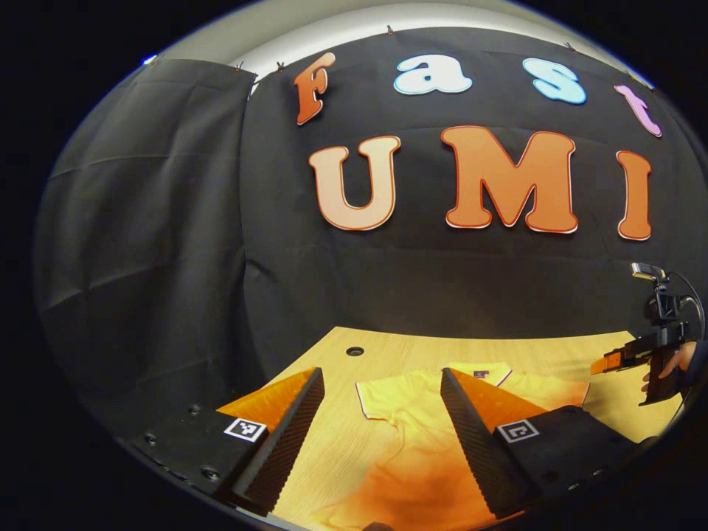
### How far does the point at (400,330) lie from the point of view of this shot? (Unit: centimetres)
approx. 75.3 centimetres

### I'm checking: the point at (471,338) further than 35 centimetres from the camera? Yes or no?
yes

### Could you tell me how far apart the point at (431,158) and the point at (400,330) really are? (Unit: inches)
approx. 24.3 inches

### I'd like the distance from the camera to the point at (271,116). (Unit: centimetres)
approx. 73.6 centimetres

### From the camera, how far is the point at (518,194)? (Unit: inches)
approx. 18.3 inches

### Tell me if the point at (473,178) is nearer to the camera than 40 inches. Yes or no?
yes

